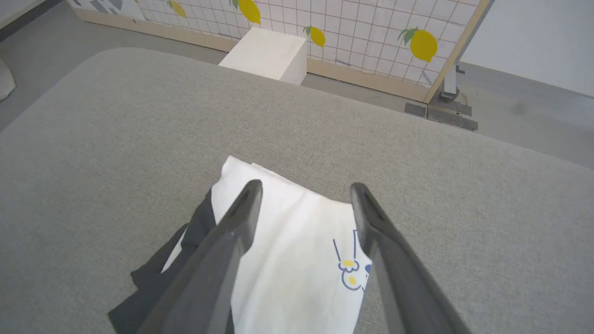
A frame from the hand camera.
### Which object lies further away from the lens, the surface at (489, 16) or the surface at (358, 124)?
It's the surface at (489, 16).

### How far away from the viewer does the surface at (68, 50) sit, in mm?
Estimated at 1095 mm.

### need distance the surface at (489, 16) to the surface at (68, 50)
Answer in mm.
That's roughly 1823 mm.

